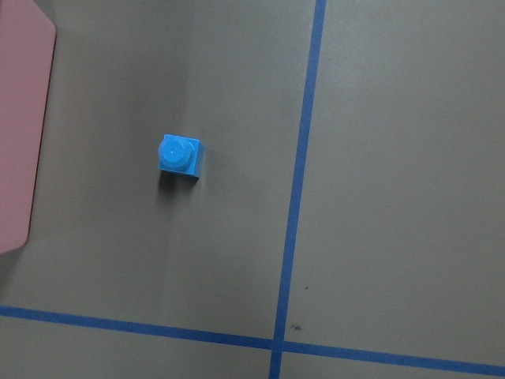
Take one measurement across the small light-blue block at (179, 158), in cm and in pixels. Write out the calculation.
Physical span ~ 3.1 cm
Edges: (177, 173), (183, 138)
Span in pixels = sqrt((183 - 177)**2 + (173 - 138)**2) = 36 px
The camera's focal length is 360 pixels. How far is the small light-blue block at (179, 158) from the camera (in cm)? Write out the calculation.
Distance from the camera = focal length * physical span / span in pixels = 360 * 3.1 / 36 = 31.0 cm
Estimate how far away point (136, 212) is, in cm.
35.2
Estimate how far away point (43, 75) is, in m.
0.343
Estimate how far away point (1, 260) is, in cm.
35.2
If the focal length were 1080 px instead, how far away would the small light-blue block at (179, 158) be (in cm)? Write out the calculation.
Distance from the camera = focal length * physical span / span in pixels = 1080 * 3.1 / 36 = 93.0 cm
